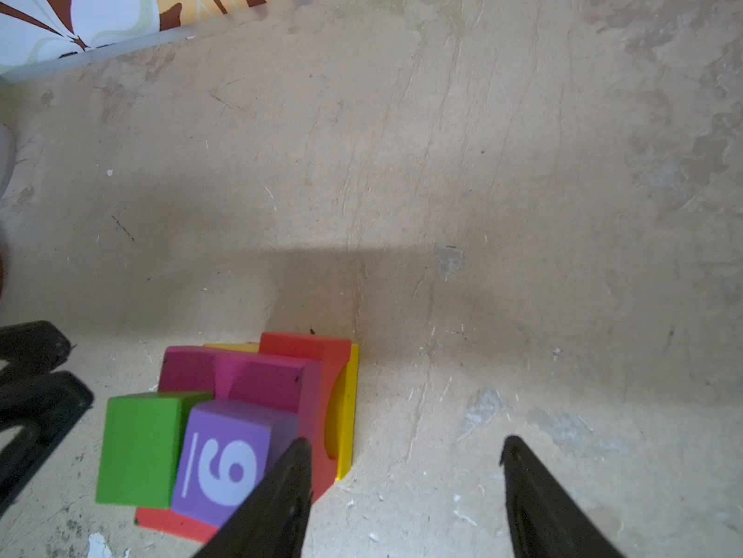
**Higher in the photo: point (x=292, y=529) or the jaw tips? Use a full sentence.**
The jaw tips are higher in the photo.

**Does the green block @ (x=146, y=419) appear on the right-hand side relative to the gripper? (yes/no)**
no

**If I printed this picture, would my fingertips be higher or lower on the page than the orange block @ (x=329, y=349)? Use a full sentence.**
The fingertips are lower in the picture.

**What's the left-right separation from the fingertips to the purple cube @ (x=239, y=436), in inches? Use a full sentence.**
I need to move sideways to line up with the purple cube @ (x=239, y=436), and the move is 1.9 inches left.

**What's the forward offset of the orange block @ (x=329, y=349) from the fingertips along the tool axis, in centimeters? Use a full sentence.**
Counting only the direction the gripper points, the orange block @ (x=329, y=349) is ahead of the jaw tips by 4.2 centimeters.

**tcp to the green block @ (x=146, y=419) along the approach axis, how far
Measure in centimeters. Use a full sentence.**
In the pointing direction, the distance still to close between the jaws and the green block @ (x=146, y=419) is 1.1 centimeters.

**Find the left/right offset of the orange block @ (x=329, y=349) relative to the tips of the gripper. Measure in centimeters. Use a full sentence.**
The side-to-side move that centers the gripper on the orange block @ (x=329, y=349) is 3.0 centimeters left.

